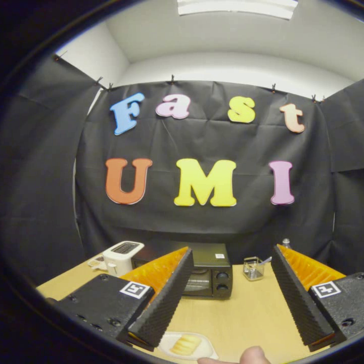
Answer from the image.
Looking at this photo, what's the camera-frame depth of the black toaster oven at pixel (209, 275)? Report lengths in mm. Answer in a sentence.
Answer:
Along the camera's viewing axis, the black toaster oven at pixel (209, 275) is 424 millimetres out.
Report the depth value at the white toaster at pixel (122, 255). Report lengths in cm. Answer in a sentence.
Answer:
The range from the camera to the white toaster at pixel (122, 255) is 54.0 centimetres.
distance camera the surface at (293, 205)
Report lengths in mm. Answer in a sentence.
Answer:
The camera is separated from the surface at (293, 205) by 807 millimetres.
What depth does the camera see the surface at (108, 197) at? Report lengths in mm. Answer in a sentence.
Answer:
The surface at (108, 197) has a depth from the camera of 946 millimetres.
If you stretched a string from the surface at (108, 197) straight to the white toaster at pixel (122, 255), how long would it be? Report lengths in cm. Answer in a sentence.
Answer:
From the surface at (108, 197) to the white toaster at pixel (122, 255) it is 50.9 centimetres.
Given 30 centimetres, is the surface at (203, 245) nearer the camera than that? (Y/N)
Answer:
N
